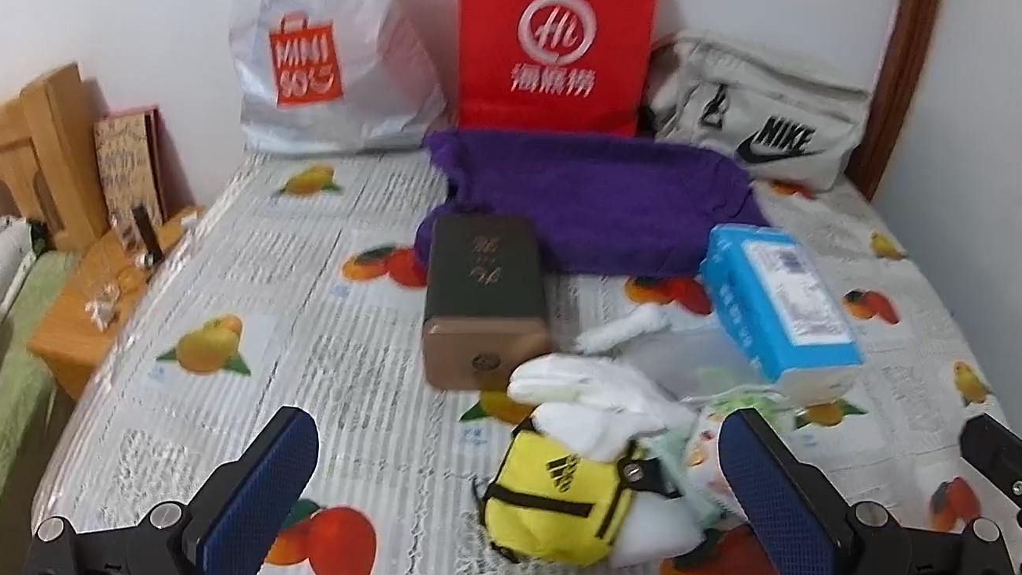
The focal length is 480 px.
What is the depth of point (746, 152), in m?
0.57
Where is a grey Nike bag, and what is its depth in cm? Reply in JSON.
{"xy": [762, 114], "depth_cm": 54.4}
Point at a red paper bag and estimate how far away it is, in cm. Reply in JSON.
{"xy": [554, 28], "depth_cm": 50.2}
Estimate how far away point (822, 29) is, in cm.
59.1
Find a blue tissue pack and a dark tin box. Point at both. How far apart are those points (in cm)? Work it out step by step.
Blue tissue pack: pixel (777, 303), depth: about 32.9 cm
Dark tin box: pixel (485, 295), depth: about 30.5 cm
Offset across the image: about 21.8 cm
Depth offset = 32.9 - 30.5 = 2.4 cm
Total distance = sqrt(offset across the image^2 + depth offset^2) = sqrt(21.8^2 + 2.4^2) = 21.9 cm
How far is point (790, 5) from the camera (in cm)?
57.2
